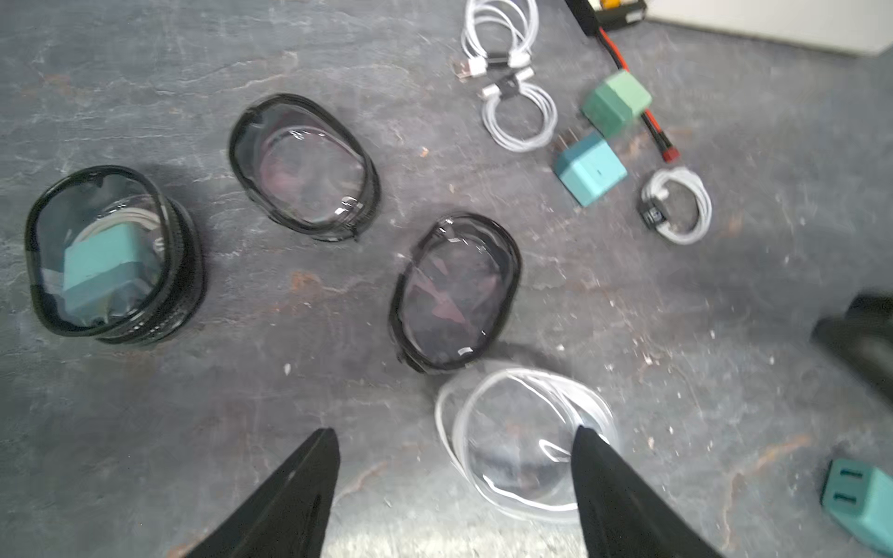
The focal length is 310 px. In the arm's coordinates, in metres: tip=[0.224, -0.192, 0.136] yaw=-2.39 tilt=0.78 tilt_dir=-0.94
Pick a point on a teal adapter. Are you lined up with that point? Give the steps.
Teal adapter: pixel (590, 169)
Going straight down, the gripper lands at: (427, 406)
Offset right in the picture ≈ 0.128 m
Offset up in the picture ≈ 0.169 m
Picture right, in the arm's axes = (cos(yaw), sin(yaw)) = (cos(-2.39), sin(-2.39)) = (-0.731, -0.683)
Picture up, in the arm's axes = (-sin(yaw), cos(yaw)) = (0.683, -0.731)
Move = offset right × picture right + offset up × picture up = 0.128 × (-0.731, -0.683) + 0.169 × (0.683, -0.731) = (0.022, -0.211) m
New position = tip + move = (0.224, -0.192) + (0.022, -0.211) = (0.246, -0.403) m
Distance to move = √(0.022² + (-0.211)²) = 0.212 m
Lined up (within 0.02 m)? 0.212 ≥ 0.02, so no
